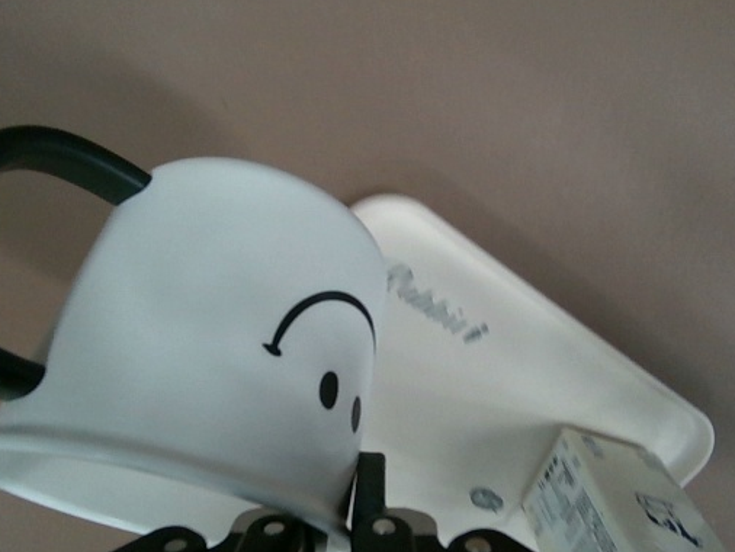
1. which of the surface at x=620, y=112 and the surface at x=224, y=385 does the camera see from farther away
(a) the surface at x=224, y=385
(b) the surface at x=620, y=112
b
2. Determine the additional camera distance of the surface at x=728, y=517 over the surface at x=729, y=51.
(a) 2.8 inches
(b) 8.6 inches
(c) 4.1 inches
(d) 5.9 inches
c
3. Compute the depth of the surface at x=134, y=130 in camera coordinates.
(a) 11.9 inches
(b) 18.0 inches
a
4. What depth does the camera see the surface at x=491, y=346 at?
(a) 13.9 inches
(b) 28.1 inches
a
